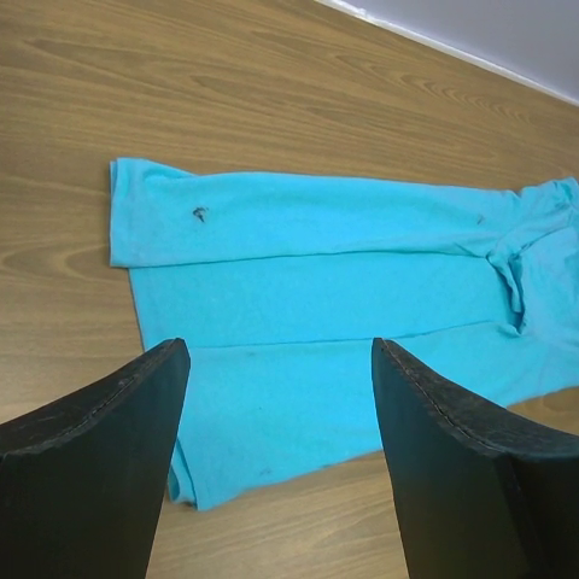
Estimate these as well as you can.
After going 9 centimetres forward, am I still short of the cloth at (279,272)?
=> yes
